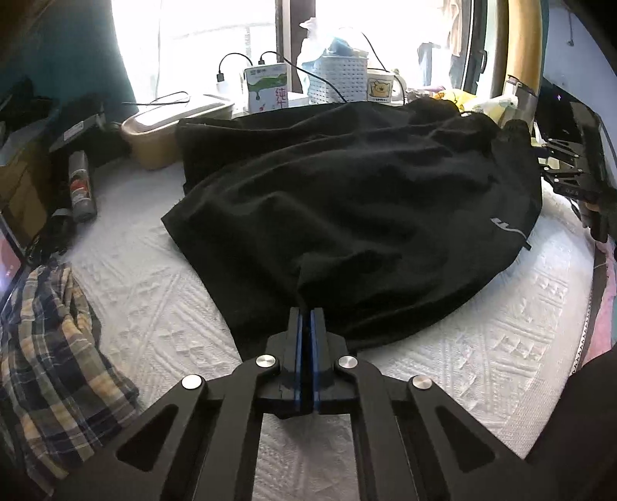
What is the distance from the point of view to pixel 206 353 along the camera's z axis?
11.2cm

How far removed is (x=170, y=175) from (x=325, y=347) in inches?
10.47

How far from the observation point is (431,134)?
251mm

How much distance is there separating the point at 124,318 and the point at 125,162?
30.9 cm

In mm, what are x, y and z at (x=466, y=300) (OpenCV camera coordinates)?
(108, 31, 132)

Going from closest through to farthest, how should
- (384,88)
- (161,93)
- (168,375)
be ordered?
(168,375)
(161,93)
(384,88)

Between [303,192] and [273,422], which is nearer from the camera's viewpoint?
[273,422]

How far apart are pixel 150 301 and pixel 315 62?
16.63 inches

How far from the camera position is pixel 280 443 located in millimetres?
84

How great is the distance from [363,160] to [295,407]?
18.5 cm

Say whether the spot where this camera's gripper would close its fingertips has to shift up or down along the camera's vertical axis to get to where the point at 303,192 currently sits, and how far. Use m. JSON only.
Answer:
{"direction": "up", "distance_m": 0.080}

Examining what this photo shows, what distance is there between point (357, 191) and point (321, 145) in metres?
0.079

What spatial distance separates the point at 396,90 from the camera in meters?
0.416

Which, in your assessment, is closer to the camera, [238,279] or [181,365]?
[181,365]

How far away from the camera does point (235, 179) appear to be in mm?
185

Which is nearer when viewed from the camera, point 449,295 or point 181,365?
point 181,365

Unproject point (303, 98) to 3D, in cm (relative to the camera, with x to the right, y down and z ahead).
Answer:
(-0.6, -30.5, 39.0)

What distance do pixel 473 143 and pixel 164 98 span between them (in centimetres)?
49.3

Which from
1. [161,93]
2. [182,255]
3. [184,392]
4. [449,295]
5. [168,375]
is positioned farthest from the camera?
[161,93]

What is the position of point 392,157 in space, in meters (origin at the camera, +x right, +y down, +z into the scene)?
(0.080, -0.091, 0.197)

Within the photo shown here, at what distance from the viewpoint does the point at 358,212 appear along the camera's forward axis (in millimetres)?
164

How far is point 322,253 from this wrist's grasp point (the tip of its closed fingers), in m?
0.039

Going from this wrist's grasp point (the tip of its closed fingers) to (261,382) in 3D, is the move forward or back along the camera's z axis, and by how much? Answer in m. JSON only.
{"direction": "back", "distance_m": 0.063}

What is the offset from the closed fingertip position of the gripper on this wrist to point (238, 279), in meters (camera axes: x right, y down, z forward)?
(-0.041, -0.019, 0.010)

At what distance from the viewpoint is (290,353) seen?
79 mm

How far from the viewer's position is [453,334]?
4.67 inches

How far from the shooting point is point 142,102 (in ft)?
0.882
